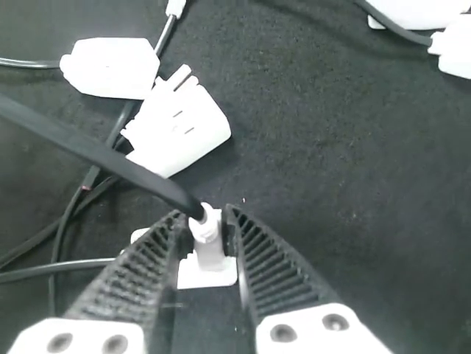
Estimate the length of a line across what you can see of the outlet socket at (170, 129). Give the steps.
Real size ≈ 4.5 cm
Edges: (147, 96), (193, 162)
Apparent size = sqrt((193 - 147)^2 + (162 - 96)^2) = 80 px
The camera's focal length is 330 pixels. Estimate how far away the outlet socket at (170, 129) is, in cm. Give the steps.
Distance = focal length * real size / apparent size = 330 * 4.5 / 80 = 18.6 cm
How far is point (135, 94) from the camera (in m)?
0.190
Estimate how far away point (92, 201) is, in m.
0.184
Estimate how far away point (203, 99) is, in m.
0.174
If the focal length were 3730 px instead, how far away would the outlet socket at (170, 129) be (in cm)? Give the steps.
Distance = focal length * real size / apparent size = 3730 * 4.5 / 80 = 209.8 cm
